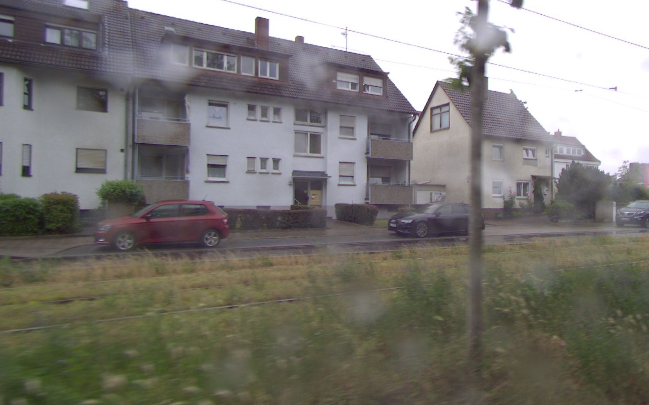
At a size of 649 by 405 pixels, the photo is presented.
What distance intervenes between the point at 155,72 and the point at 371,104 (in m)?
12.1

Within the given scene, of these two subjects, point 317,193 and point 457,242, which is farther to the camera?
point 317,193

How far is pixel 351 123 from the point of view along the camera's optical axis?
2763 cm

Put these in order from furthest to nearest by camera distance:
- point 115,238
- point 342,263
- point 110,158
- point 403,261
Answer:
point 110,158 → point 115,238 → point 403,261 → point 342,263

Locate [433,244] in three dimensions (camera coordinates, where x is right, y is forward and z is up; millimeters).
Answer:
(3123, 12624, -1155)

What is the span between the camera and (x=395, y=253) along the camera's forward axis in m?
11.7

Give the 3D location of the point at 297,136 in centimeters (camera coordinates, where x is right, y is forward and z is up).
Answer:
(-169, 2906, 407)

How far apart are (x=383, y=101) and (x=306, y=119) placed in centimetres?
527

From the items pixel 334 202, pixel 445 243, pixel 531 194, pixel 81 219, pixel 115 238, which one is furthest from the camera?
pixel 531 194

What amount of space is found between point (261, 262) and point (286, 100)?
57.1 ft

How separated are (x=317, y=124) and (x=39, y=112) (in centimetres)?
1339

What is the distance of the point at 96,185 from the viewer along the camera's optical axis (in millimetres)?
18065

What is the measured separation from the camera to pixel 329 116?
26899mm

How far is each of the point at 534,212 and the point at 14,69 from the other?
102 ft

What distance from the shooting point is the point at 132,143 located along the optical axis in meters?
22.4

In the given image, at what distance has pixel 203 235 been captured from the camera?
1500 centimetres

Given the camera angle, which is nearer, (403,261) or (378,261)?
(403,261)

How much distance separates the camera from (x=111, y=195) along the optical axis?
57.9 feet

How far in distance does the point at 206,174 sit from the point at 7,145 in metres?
8.13

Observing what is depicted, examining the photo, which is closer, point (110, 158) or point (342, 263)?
point (342, 263)

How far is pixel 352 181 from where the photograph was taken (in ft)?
90.6

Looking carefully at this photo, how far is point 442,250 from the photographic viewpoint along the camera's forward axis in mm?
12210

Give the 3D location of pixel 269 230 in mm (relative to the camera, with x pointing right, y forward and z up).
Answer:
(-2373, 20241, -1177)
